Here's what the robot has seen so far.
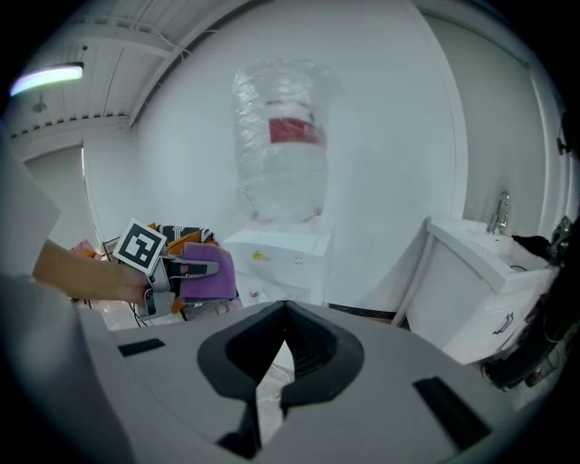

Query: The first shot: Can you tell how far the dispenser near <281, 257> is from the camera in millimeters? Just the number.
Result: 303
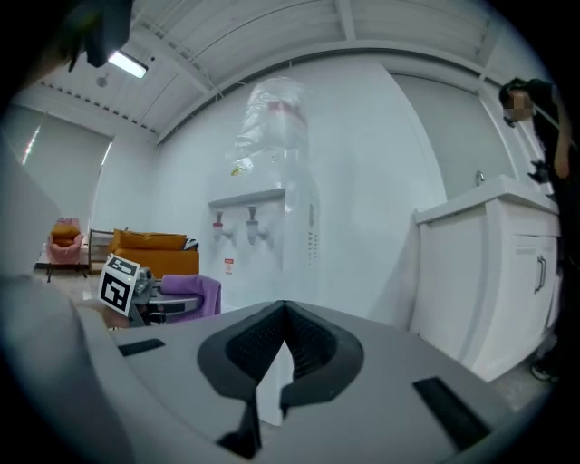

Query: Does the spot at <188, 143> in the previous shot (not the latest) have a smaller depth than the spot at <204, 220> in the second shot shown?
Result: No
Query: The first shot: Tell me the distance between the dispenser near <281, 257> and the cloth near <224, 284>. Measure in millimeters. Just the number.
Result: 138
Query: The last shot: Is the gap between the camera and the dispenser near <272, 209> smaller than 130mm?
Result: No
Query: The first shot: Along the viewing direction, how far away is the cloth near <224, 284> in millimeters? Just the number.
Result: 268
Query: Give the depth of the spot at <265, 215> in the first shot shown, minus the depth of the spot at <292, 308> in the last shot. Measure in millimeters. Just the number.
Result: 251
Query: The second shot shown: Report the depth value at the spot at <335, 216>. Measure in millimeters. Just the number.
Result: 712
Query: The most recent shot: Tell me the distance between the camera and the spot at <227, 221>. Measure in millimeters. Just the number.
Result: 362
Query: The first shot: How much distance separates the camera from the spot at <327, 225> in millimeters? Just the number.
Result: 416
